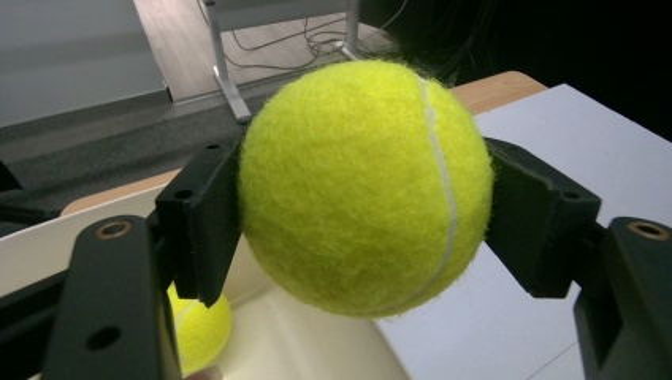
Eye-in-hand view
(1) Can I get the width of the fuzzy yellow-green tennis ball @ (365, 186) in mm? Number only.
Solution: 66
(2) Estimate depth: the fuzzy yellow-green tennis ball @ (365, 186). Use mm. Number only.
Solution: 76
